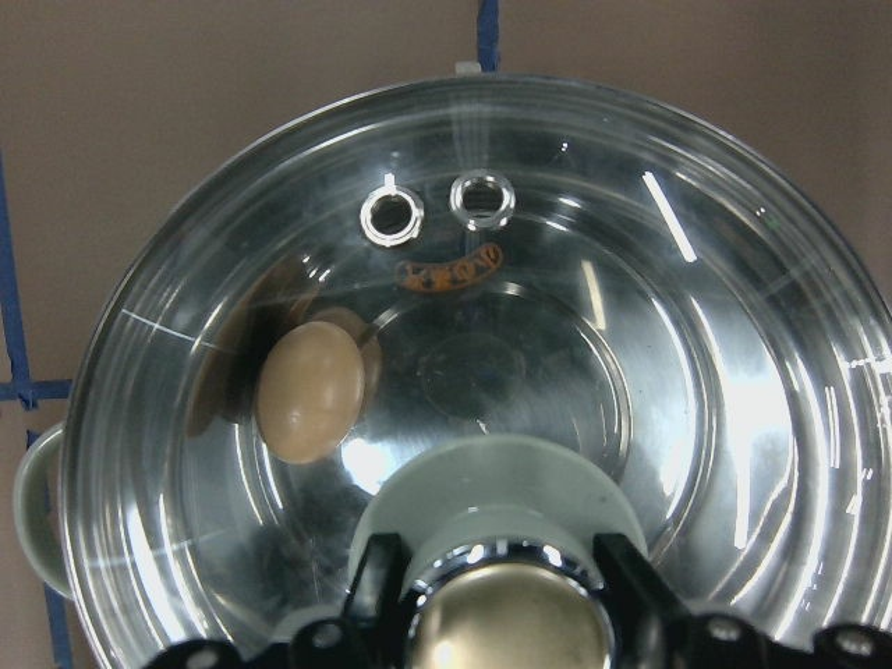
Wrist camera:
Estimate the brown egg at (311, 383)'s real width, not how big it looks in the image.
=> The brown egg at (311, 383): about 1.6in.
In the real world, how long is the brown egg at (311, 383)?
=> 2.2in.
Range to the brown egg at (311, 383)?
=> Estimated at 9.7in.
